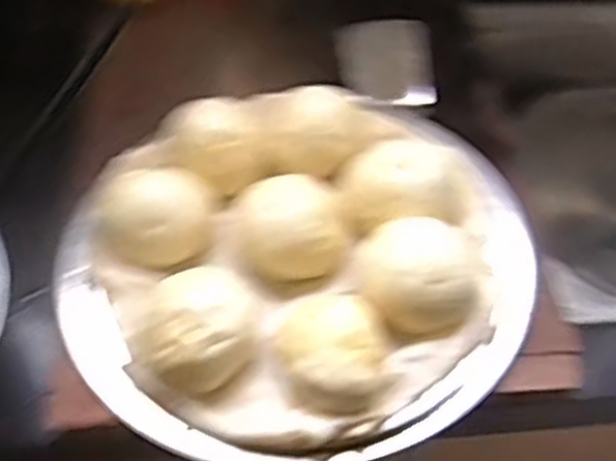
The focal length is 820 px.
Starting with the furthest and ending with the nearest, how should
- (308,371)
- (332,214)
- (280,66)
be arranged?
(280,66) → (332,214) → (308,371)

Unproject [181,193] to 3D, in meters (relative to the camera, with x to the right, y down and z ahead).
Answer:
(-0.098, -0.028, 0.645)

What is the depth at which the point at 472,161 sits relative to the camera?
2.311 feet

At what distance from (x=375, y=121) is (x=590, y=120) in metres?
0.388

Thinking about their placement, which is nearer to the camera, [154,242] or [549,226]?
[154,242]

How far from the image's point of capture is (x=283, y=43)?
2.674ft

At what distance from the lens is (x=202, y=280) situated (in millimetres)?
598

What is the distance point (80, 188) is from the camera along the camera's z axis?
69.6 cm

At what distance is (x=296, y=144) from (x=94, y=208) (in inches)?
6.54

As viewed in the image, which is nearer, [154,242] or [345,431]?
[345,431]

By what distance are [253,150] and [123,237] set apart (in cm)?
12.5

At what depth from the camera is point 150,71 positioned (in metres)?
0.775

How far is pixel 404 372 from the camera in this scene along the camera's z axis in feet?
1.875

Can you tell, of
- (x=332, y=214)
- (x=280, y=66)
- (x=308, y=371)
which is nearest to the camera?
(x=308, y=371)

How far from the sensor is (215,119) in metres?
0.686

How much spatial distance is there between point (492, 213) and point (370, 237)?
0.107 metres

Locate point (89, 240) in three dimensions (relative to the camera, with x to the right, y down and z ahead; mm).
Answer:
(-168, 8, 647)

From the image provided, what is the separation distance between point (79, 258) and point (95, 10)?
0.259 m

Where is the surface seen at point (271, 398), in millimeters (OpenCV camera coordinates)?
(-25, 116, 570)

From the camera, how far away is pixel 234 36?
2.628ft

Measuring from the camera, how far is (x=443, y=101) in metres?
0.784

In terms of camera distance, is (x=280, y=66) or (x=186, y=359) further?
(x=280, y=66)

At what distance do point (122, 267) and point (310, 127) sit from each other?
18.5 cm
